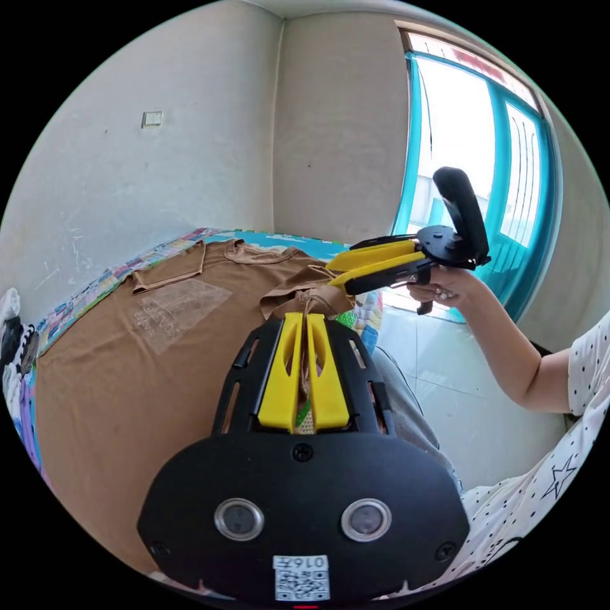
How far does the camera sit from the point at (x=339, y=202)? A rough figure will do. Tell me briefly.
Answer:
Close to 1.2 m.
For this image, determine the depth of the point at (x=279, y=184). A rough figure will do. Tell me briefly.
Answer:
The depth is 1.3 m.
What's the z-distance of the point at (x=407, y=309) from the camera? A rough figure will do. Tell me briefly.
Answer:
Somewhere near 1.5 m.
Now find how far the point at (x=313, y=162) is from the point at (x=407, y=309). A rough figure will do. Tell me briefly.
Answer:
~1.5 m
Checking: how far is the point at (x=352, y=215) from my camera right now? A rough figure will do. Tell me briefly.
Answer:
1.3 m, roughly.
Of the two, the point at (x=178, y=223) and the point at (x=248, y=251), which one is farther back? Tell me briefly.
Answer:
The point at (x=178, y=223).
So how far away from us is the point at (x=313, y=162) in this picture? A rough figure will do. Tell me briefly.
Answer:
About 1.1 m from the camera.
